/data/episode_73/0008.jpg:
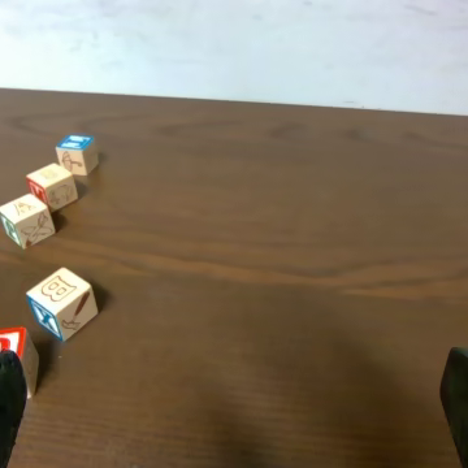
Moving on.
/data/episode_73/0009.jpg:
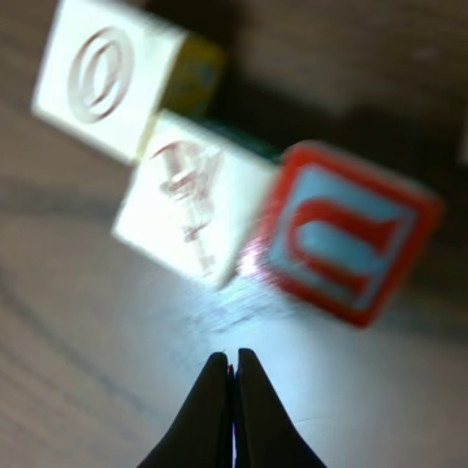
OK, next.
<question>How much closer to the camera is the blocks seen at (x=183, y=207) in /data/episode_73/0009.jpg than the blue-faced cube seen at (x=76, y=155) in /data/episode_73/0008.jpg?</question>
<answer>32.2 centimeters</answer>
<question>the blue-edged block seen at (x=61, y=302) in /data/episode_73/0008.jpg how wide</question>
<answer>4.2 centimeters</answer>
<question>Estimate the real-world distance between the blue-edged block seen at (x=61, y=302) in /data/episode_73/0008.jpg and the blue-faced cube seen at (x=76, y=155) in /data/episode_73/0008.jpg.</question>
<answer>19.6 centimeters</answer>
